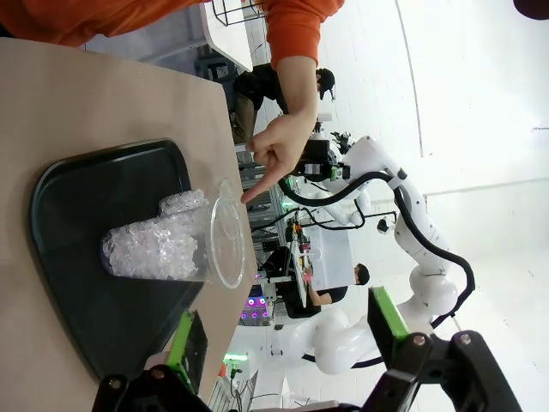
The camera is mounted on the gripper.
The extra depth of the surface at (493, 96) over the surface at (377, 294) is 321cm.
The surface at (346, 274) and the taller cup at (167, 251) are 243cm apart.
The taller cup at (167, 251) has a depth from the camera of 28cm.
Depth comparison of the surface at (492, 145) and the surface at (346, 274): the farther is the surface at (492, 145).
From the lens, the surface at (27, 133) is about 21cm away.
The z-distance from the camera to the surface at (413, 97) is 358cm.
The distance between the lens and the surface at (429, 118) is 364cm.
